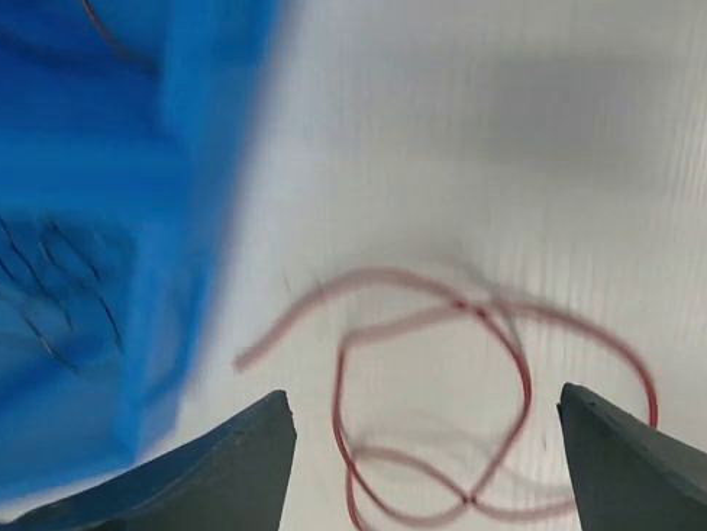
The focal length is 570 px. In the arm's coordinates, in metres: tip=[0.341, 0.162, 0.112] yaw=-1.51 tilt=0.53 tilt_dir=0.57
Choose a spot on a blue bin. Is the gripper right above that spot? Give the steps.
Blue bin: at (103, 150)
Spot straight below the gripper: (495, 278)
Offset right in the picture ~ -0.113 m
Offset up in the picture ~ 0.057 m
Picture right, in the arm's axes = (cos(yaw), sin(yaw)) = (cos(-1.51), sin(-1.51)) = (0.061, -0.998)
Picture up, in the arm's axes = (-sin(yaw), cos(yaw)) = (0.998, 0.061)
Move = offset right * picture right + offset up * picture up = -0.113 * (0.061, -0.998) + 0.057 * (0.998, 0.061) = (0.050, 0.116) m
Target = tip + move = (0.341, 0.162) + (0.050, 0.116) = (0.391, 0.278) m
Length of the move = sqrt(0.050**2 + 0.116**2) = 0.126 m
Lined up (within 0.02 m)? 0.126 >= 0.02, so no
